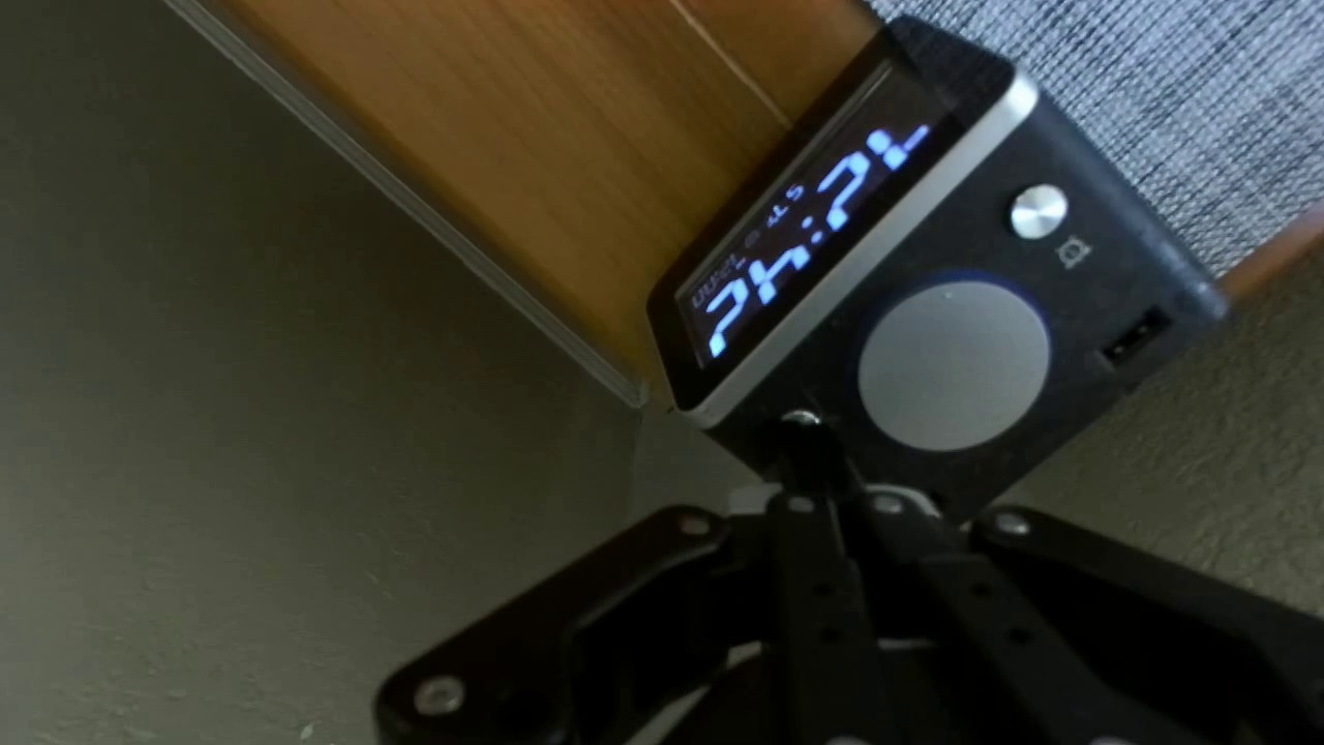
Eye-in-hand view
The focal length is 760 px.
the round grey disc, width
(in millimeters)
40
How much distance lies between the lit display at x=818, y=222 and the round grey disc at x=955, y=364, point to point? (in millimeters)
44
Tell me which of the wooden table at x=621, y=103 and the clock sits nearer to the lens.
clock
